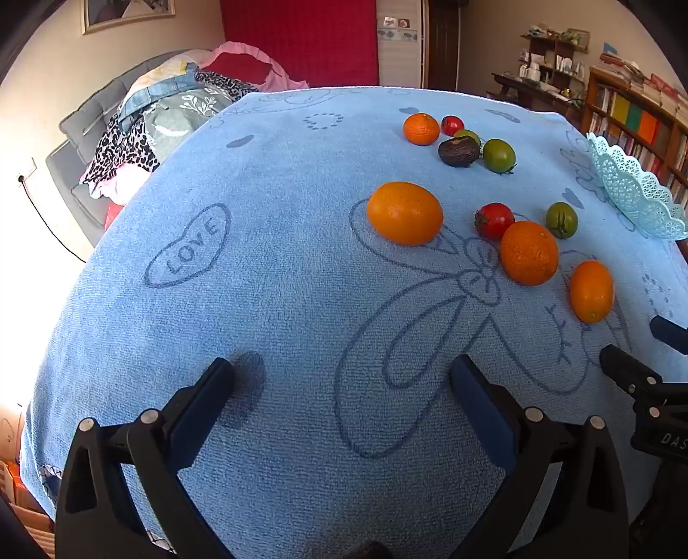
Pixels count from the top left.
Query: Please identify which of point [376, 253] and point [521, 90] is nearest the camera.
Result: point [376, 253]
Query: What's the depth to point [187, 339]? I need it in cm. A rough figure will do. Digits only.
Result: 12
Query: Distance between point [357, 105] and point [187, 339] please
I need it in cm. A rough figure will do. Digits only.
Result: 38
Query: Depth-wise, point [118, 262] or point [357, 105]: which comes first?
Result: point [118, 262]
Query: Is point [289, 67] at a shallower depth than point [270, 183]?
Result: No
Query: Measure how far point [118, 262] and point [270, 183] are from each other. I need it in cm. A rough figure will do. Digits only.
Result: 14
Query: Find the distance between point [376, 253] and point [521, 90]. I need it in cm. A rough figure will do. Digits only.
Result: 252
